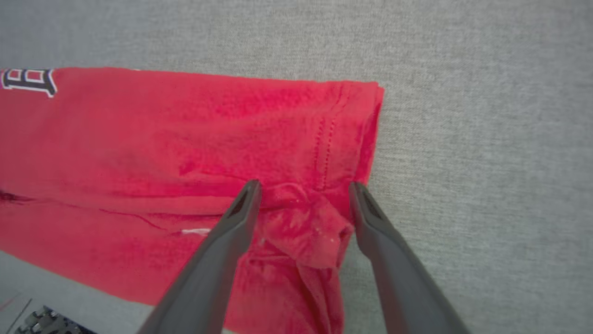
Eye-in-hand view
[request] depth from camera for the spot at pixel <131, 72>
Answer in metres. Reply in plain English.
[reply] From the viewpoint of this photo, the spot at pixel <131, 72> is 0.138m away.
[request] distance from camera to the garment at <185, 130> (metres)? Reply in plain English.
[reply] From the lens, the garment at <185, 130> is about 0.124m away.
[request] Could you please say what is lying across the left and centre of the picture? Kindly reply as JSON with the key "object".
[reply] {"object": "red cloth item, possibly a garment"}
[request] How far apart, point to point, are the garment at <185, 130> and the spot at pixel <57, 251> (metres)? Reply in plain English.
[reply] distance from the garment at <185, 130> to the spot at pixel <57, 251> is roughly 0.125m
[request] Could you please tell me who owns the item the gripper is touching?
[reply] I can't tell from the photo who owns it.
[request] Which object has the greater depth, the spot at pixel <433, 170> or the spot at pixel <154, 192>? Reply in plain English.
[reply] Given the spot at pixel <433, 170> and the spot at pixel <154, 192>, the farther one from the lens is the spot at pixel <154, 192>.
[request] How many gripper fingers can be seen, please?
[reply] Two gripper fingers.
